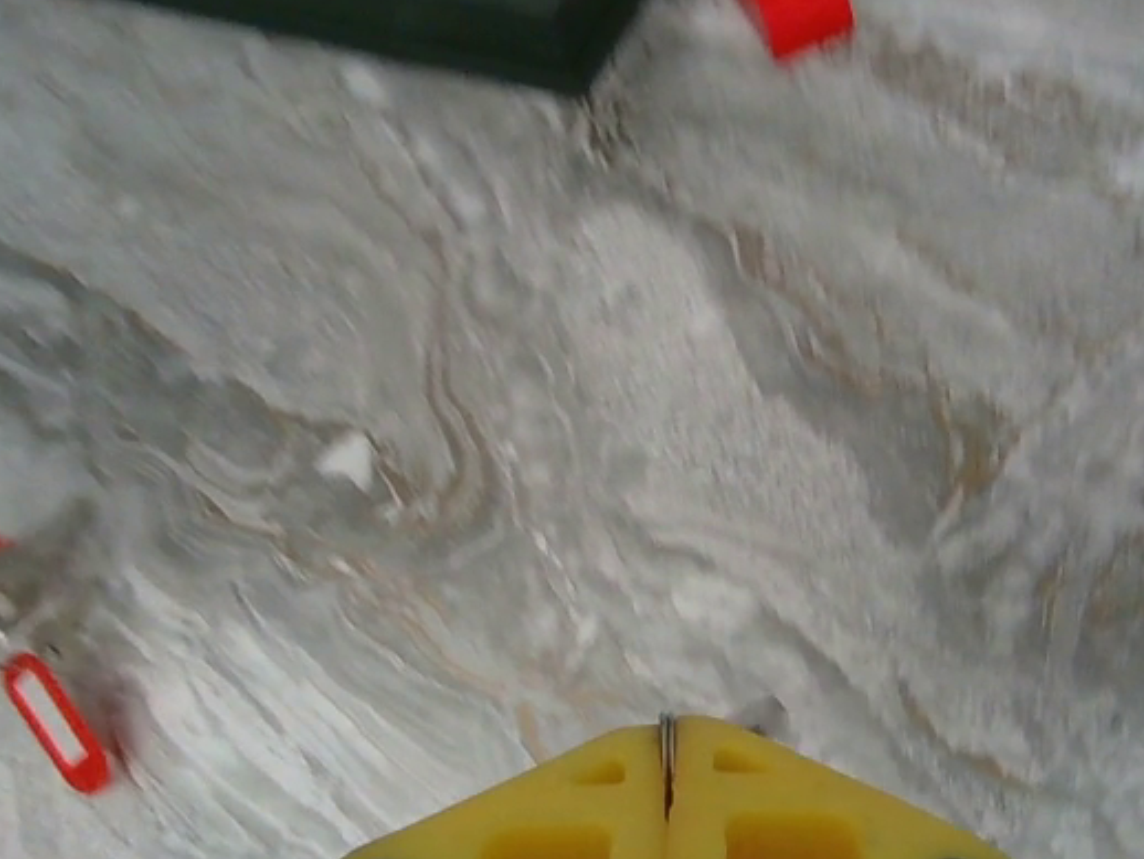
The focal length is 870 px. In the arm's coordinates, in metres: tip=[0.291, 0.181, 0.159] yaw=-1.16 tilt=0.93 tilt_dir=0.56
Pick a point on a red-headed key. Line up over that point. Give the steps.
Red-headed key: pixel (47, 707)
Spot straight below the gripper: (783, 834)
Error right in the image ≈ -0.219 m
Error up in the image ≈ 0.040 m
Image right, in the arm's axes = (cos(yaw), sin(yaw)) = (cos(-1.16), sin(-1.16)) = (0.399, -0.917)
Image up, in the arm's axes = (-sin(yaw), cos(yaw)) = (0.917, 0.399)
Move = error right × image right + error up × image up = -0.219 × (0.399, -0.917) + 0.040 × (0.917, 0.399) = (-0.051, 0.217) m
Target = tip + move = (0.291, 0.181) + (-0.051, 0.217) = (0.240, 0.398) m
Length of the move = √((-0.051)² + 0.217²) = 0.223 m
Lined up before the move (within 0.02 m)? 0.223 ≥ 0.02, so no
